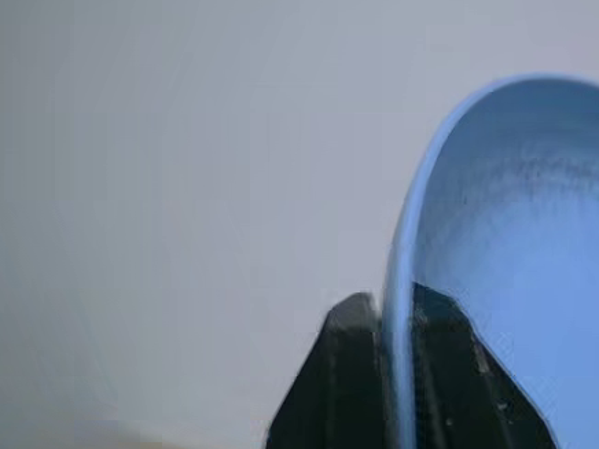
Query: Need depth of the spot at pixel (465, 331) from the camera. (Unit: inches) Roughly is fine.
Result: 3
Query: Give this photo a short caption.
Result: Gripper holding a light blue dish
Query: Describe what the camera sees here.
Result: A light blue, curved dish is held on its edge between dark gripper fingers that come up from the bottom of the view. Behind it is a plain, pale grey background that looks slightly blurry.
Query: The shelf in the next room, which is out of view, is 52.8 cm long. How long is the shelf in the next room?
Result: The shelf in the next room is 52.8 cm long.
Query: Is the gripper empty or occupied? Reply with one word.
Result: Occupied
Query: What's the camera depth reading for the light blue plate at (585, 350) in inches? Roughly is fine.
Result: 6
